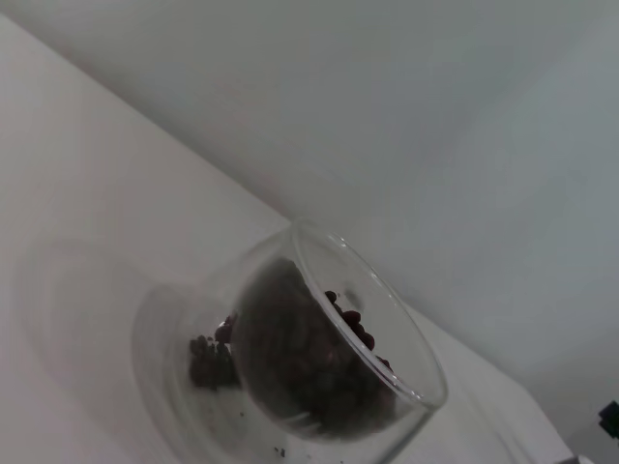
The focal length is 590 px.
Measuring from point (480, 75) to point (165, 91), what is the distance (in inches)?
9.92

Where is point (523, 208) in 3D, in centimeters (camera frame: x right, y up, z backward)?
(23.1, 2.8, -62.2)

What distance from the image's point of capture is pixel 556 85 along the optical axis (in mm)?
516

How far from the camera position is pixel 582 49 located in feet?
1.627

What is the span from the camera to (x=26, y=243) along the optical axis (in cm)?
23.2

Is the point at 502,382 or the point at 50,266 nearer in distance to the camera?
the point at 50,266

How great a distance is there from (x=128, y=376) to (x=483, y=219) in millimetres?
470

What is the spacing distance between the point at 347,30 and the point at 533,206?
316 millimetres

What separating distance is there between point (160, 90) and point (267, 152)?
0.100 metres

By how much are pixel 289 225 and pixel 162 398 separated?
0.285 metres

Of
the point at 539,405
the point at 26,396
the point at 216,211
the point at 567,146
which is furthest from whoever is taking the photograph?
the point at 539,405

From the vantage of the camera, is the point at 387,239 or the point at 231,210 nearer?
the point at 231,210

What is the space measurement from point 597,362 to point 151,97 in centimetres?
83.0

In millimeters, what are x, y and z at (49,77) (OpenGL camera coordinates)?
(-145, 90, -341)

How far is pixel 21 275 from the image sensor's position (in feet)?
0.718

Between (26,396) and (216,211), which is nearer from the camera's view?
(26,396)

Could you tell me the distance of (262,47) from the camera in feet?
1.335

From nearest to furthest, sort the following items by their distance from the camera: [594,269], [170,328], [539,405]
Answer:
[170,328] → [594,269] → [539,405]

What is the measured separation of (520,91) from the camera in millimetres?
508

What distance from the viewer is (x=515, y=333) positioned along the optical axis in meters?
0.792

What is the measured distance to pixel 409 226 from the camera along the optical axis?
589 millimetres

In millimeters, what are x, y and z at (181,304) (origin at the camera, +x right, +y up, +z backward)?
(-59, -34, -288)

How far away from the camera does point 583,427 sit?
1.036 meters
